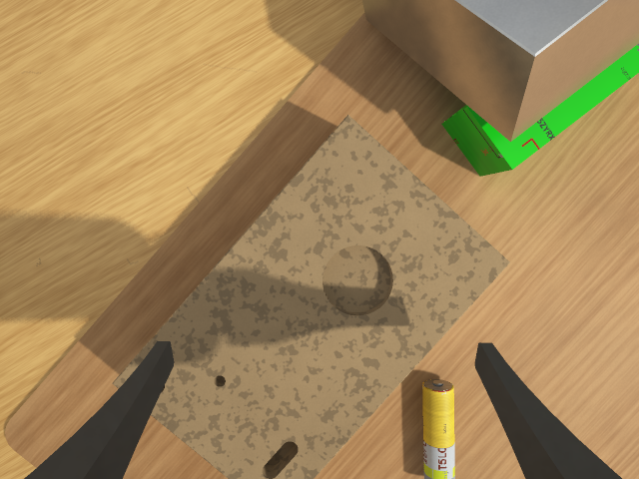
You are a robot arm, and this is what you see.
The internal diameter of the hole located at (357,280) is 1.1 inches.
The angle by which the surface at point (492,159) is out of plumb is 0°.
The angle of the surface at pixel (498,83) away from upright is 0°.
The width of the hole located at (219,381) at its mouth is 0.2 inches.
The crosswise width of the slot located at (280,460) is 0.3 inches.
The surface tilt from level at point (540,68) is 62°.
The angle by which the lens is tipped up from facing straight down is 4°.
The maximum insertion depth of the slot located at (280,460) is 0.4 inches.
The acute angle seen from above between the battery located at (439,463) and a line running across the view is 88°.
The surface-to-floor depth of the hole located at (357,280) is 0.2 inches.
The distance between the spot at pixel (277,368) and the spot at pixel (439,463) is 3.6 inches.
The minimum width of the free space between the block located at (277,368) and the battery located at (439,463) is 0.7 inches.
